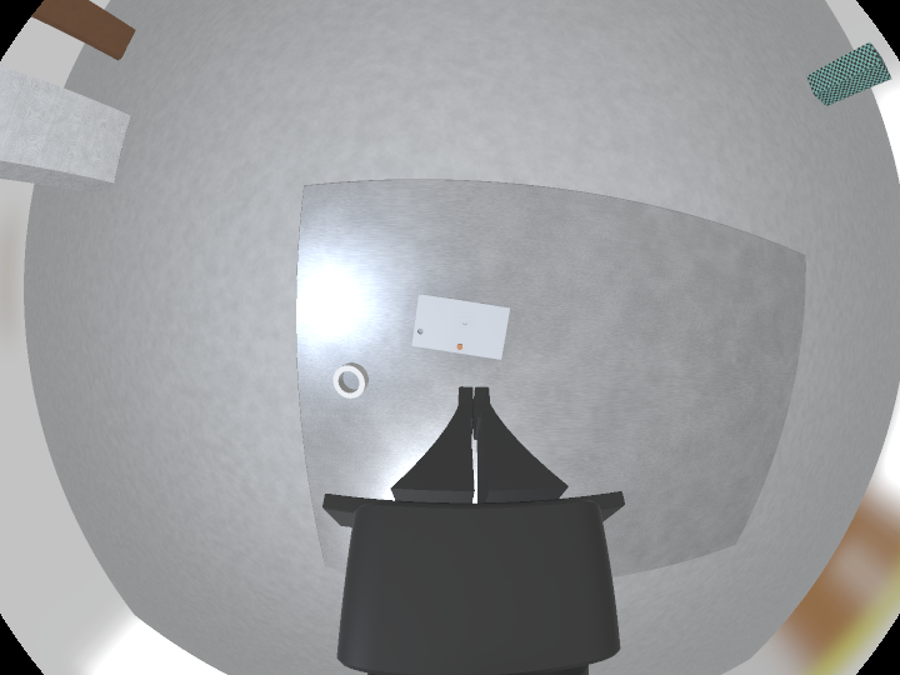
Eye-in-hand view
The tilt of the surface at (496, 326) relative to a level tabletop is 0 deg.
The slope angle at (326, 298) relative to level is 0 deg.
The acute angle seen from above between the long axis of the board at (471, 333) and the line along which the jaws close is 8 deg.
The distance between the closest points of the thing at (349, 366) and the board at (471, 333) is 0.08 m.
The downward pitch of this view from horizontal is 82 deg.
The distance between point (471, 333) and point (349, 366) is 0.17 m.
